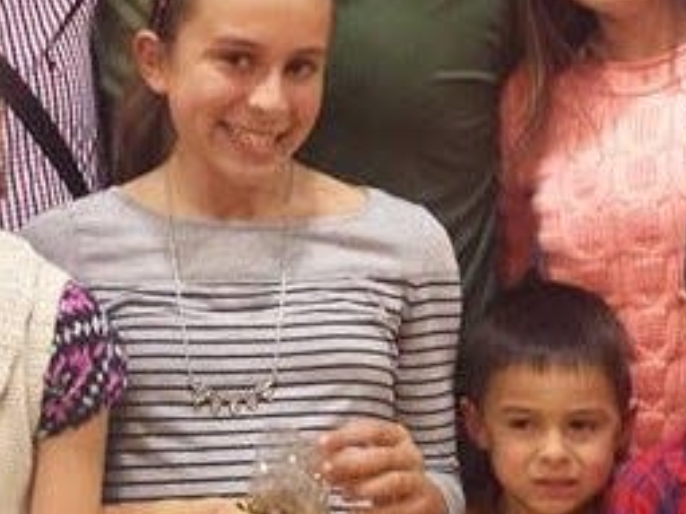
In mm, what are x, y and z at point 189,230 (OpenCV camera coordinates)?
(-187, -33, 2651)

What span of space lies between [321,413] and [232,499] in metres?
0.15

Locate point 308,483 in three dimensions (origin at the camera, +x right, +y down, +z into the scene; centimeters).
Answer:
(-4, 25, 240)

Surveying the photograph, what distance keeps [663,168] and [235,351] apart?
65 cm

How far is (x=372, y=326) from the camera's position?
2634mm

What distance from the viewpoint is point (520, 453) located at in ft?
9.35

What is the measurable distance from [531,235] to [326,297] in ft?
1.57

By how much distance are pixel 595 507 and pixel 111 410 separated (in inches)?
27.2

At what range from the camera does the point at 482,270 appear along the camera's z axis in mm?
2992

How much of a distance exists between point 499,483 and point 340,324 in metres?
0.45

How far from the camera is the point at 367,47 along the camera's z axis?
287 centimetres

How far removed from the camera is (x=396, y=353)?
2.67 metres

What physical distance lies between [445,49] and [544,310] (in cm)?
39

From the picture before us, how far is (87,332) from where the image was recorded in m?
2.53

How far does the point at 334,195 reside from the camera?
2713 millimetres

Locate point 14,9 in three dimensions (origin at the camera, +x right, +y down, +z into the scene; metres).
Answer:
(-0.46, -0.35, 3.02)

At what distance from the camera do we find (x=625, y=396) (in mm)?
2853

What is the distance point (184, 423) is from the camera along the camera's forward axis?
8.55 ft
